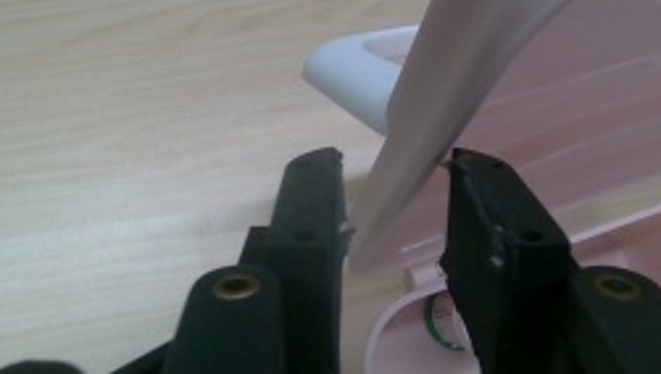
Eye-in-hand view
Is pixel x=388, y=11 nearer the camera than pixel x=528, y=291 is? no
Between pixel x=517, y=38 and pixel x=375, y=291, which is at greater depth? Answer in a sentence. The farther one is pixel x=375, y=291.
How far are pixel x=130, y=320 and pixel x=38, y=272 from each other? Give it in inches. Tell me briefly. Just about 2.1 inches.
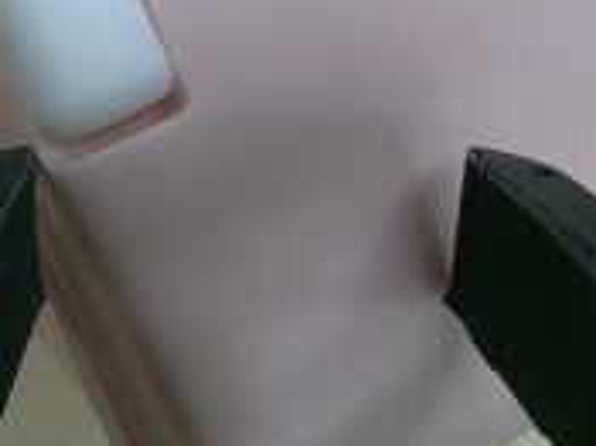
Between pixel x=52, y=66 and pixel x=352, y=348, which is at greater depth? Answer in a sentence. The farther one is pixel x=352, y=348.
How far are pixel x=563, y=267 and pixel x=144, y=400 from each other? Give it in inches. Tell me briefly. Just about 2.1 inches.
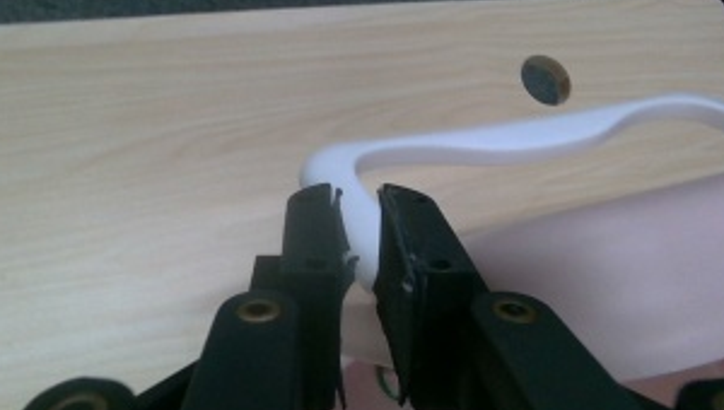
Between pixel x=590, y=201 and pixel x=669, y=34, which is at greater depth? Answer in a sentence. The farther one is pixel x=669, y=34.
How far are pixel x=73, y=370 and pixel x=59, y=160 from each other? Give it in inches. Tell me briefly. Just about 5.3 inches.
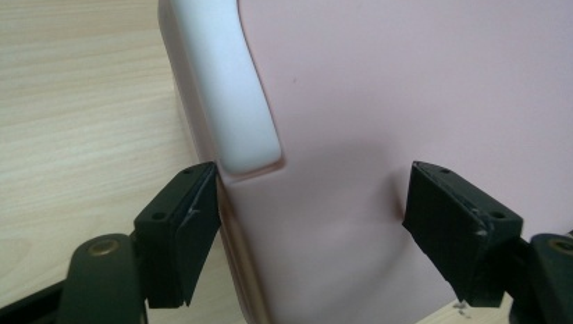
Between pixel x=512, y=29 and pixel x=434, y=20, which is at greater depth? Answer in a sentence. The farther one is pixel x=512, y=29.
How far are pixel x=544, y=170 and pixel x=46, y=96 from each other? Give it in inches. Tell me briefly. Just about 11.8 inches.
